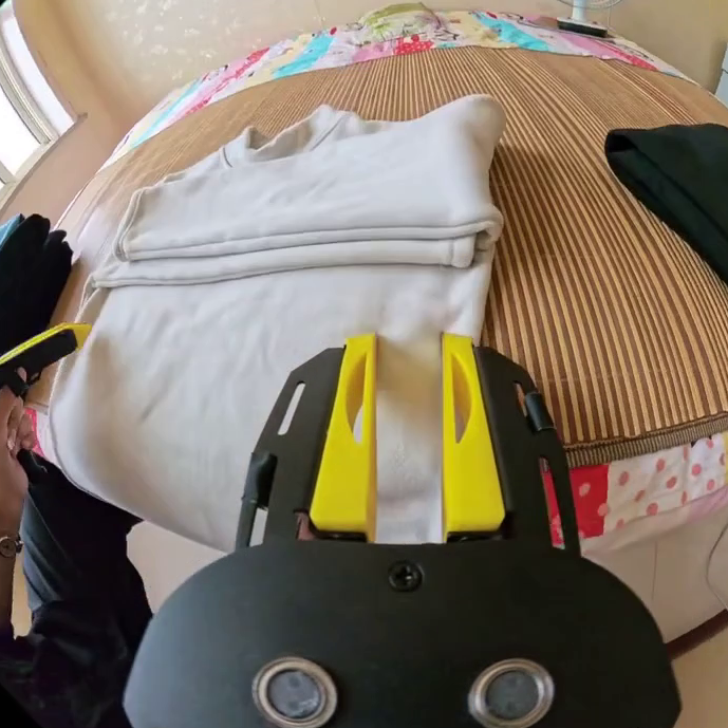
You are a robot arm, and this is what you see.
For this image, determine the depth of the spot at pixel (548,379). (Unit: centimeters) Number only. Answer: 15.9
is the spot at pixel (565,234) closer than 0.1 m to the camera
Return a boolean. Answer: false
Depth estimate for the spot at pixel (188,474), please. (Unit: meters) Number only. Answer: 0.192
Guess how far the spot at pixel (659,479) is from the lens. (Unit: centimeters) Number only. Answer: 11.9
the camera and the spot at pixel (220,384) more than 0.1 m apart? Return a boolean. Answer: true
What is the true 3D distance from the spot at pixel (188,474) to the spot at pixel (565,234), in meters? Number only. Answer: 0.352
